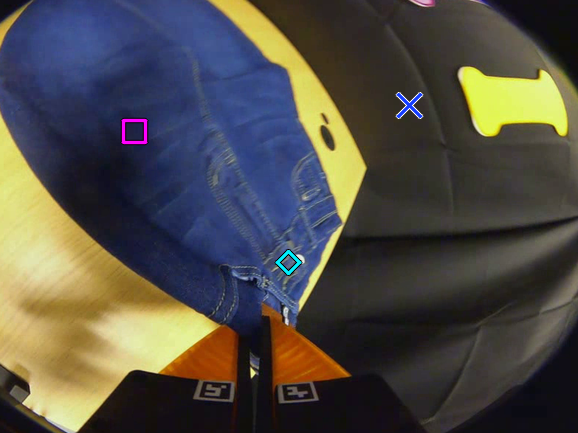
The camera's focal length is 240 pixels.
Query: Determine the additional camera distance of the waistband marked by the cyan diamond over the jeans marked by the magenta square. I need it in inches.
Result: 3.8 inches
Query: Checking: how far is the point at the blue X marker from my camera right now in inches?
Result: 15.6 inches
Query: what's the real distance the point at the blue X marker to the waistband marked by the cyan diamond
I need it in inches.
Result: 17.3 inches
